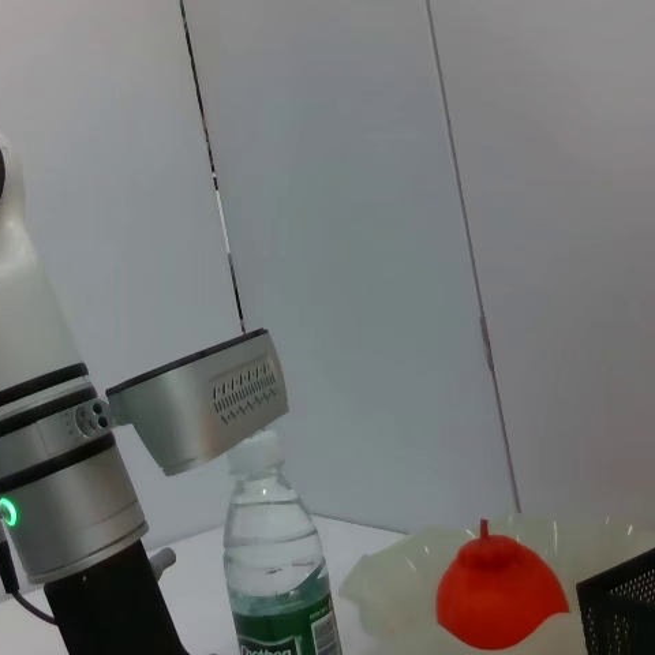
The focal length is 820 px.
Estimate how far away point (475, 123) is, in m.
0.68
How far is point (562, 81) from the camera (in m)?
0.60
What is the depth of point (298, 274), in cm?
92.8
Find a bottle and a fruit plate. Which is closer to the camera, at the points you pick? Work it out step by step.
Bottle: pixel (277, 576), depth ≈ 47.0 cm
Fruit plate: pixel (392, 586), depth ≈ 59.4 cm
Compare the depths: 47.0 < 59.4
Closer to the camera: bottle
